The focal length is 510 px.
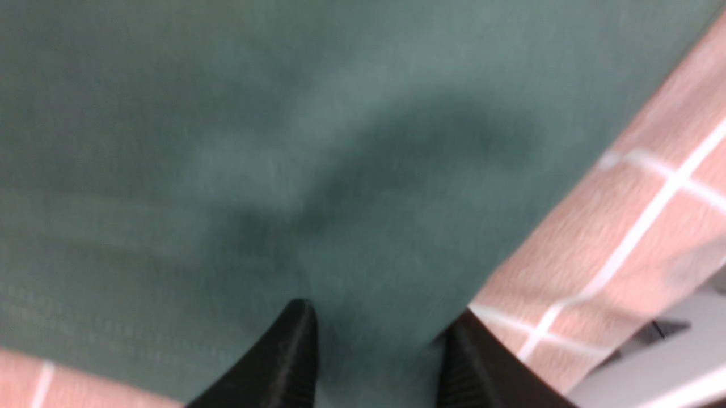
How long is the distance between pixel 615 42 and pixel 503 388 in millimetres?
64

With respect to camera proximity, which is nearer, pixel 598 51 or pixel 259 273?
pixel 598 51

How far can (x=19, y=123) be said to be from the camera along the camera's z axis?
97 millimetres

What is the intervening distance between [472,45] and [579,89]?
0.02 m

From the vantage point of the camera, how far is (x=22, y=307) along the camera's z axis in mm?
119

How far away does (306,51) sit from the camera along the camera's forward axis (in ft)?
0.31

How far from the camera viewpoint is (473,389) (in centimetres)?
7.9

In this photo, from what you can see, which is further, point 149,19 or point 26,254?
point 26,254

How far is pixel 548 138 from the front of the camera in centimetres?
10.2

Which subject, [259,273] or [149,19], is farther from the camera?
[259,273]

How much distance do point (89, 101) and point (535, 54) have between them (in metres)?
0.08

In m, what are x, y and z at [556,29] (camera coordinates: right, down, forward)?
(0.034, -0.033, 0.093)

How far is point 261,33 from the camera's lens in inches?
3.64

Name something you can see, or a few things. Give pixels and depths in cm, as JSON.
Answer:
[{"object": "pink checked cloth", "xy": [624, 226], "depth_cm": 10.9}]

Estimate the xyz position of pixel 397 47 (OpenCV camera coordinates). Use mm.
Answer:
(6, -30, 94)

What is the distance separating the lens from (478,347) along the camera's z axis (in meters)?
0.09

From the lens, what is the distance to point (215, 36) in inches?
3.64
